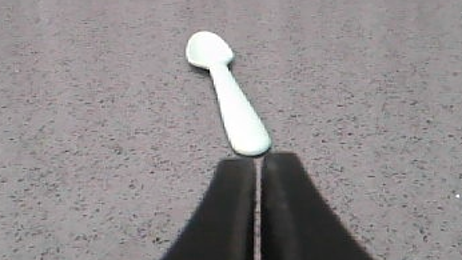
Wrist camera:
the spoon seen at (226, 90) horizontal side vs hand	left
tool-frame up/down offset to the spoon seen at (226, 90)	down by 4 inches
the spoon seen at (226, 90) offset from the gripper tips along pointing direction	11 inches
